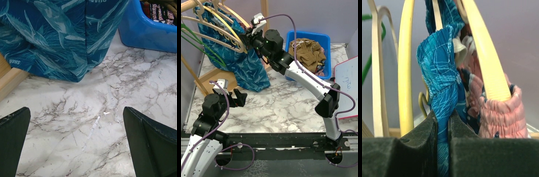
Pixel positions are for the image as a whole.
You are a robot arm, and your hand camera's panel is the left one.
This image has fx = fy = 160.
1. Tell me how far into the scene the marble table near [74, 110] sits, measured from the camera.
36.3 cm
2. I need to know: is the surface at [165, 53] nearer the camera than the surface at [127, 155] is?
no
3. What's the distance from my viewpoint to the surface at [114, 142]?
36.7 cm
4. Estimate the camera's range to the surface at [26, 158].
29.3 cm
5. Tell which is farther away: the surface at [50, 12] or the surface at [153, 35].
the surface at [153, 35]
